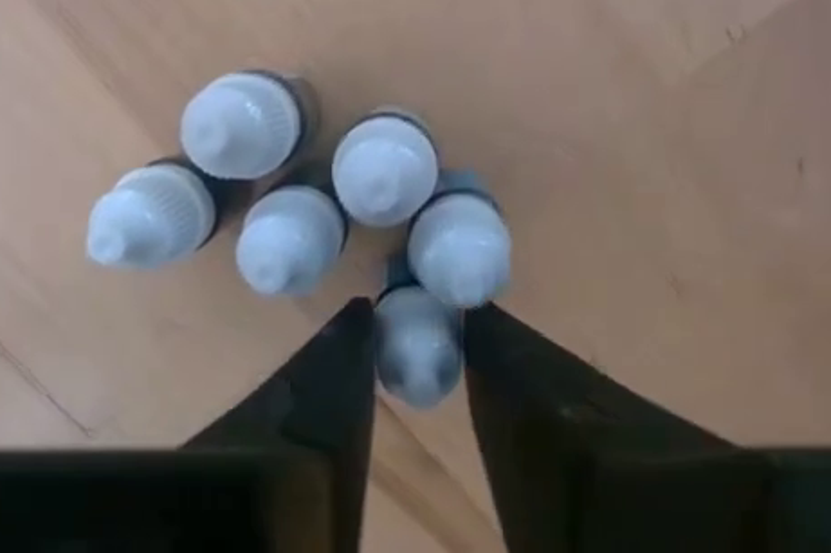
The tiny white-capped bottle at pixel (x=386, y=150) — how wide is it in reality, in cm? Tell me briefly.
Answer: For the tiny white-capped bottle at pixel (x=386, y=150), the width is 1.9 centimeters.
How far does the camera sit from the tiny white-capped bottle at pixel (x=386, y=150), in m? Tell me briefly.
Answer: The camera sees the tiny white-capped bottle at pixel (x=386, y=150) at a depth of 0.090 meters.
